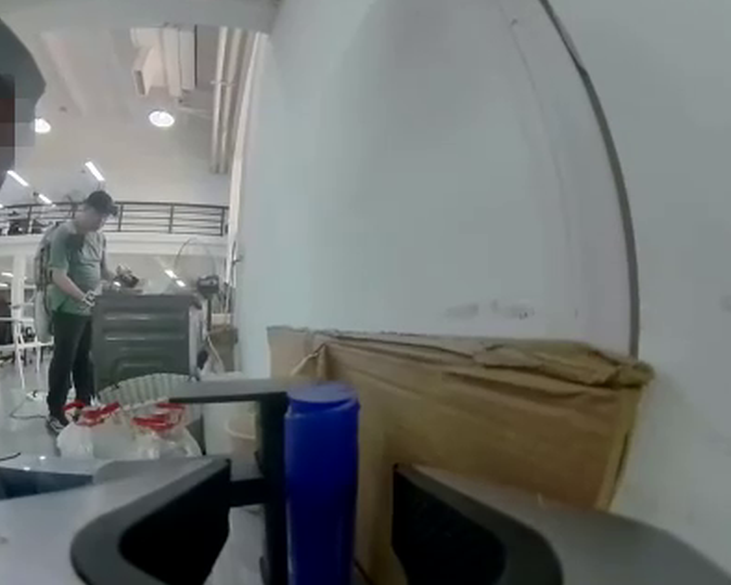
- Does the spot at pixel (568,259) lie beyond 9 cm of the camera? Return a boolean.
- True
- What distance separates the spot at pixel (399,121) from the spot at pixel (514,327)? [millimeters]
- Roughly 232 mm.
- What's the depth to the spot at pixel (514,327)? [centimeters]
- Roughly 15.5 cm.
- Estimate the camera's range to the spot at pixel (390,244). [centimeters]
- Roughly 28.2 cm.
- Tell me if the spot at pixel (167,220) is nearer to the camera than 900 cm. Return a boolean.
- True
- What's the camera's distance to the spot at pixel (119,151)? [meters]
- Roughly 4.944 m.
